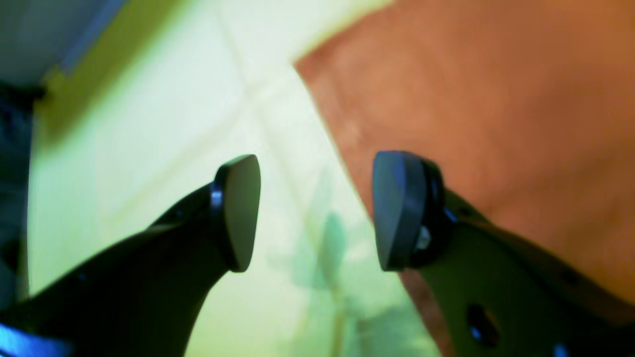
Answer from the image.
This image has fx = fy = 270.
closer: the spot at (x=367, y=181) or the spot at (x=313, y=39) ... The spot at (x=367, y=181)
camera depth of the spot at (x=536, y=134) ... 153 mm
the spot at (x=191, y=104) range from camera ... 310 mm
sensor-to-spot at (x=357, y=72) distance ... 216 mm
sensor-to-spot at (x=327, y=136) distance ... 221 mm
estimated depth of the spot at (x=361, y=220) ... 198 mm
